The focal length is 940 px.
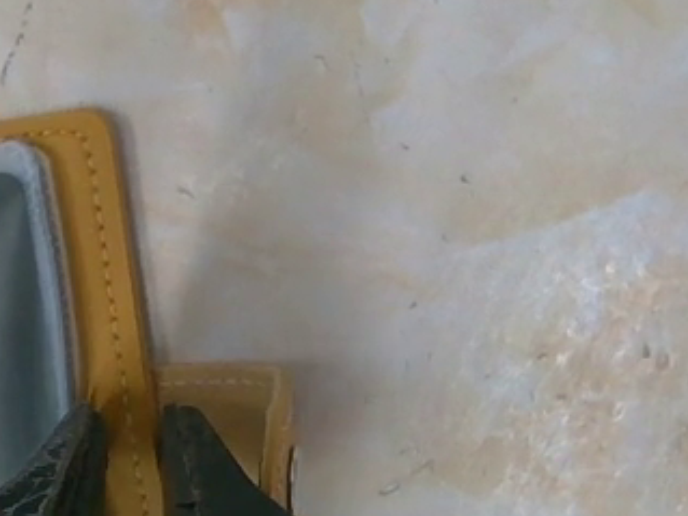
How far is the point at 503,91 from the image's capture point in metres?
0.144

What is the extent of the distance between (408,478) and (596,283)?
0.041 meters

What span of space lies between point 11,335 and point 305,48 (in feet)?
0.212

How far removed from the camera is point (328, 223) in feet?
0.482

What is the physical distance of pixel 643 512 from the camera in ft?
0.499

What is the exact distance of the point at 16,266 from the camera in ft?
0.470

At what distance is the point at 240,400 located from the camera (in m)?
0.147

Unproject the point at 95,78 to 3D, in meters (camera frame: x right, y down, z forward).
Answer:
(-0.039, -0.028, 0.144)

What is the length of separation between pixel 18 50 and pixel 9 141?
0.015 metres

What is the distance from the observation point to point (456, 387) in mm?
150

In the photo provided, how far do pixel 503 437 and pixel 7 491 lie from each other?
0.080 meters

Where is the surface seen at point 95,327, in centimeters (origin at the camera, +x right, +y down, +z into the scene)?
(-4.0, 1.1, 14.7)

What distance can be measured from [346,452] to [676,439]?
4.9cm

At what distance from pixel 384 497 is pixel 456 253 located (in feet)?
0.133

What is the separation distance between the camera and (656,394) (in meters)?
0.150

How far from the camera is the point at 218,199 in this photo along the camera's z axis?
0.147m

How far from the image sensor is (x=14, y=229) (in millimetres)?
143

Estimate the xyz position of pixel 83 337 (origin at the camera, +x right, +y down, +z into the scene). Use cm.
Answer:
(-4.3, 1.3, 14.7)
